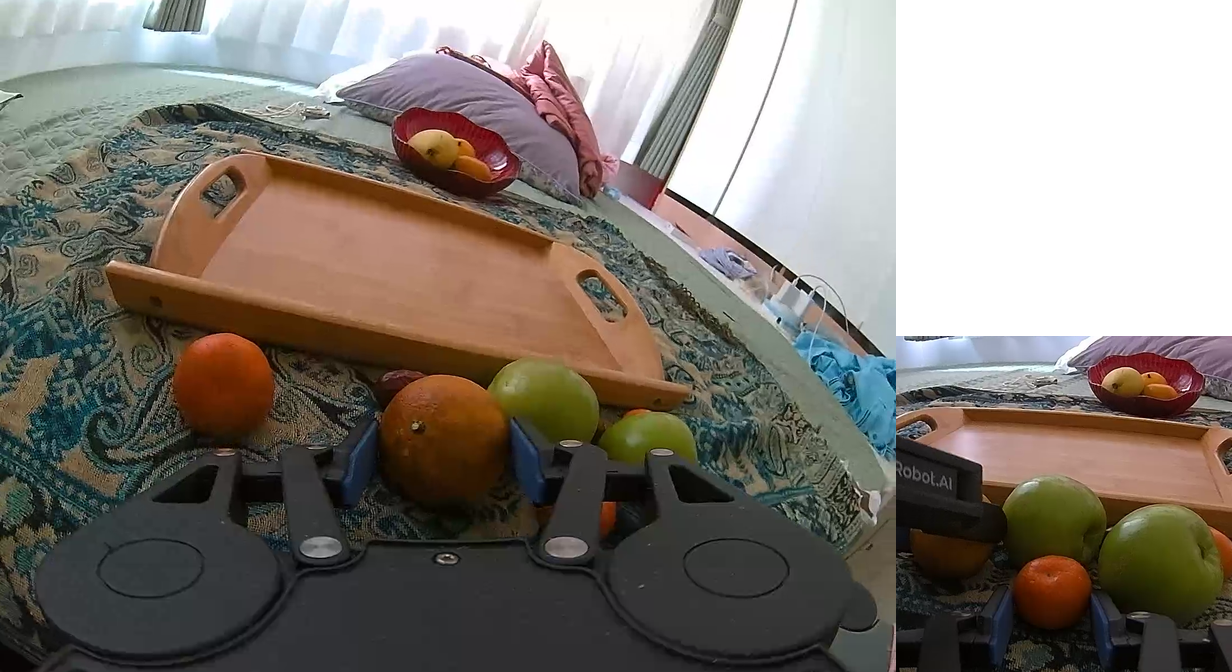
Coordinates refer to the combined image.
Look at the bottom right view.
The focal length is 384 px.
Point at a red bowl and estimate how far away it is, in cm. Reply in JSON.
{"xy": [1188, 382], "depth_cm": 66.8}
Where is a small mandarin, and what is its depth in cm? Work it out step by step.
Location: (1052, 591)
Edges: (1051, 555), (1051, 629)
Apparent span = 629 - 555 = 74 px
Actual span ≈ 3.1 cm
Depth = focal length × actual span / apparent span = 384 × 3.1 / 74 = 16.1 cm
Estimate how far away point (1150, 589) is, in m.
0.145
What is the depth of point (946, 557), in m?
0.180
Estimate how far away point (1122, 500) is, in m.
0.240
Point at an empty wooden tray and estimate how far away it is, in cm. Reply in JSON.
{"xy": [1096, 454], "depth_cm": 37.8}
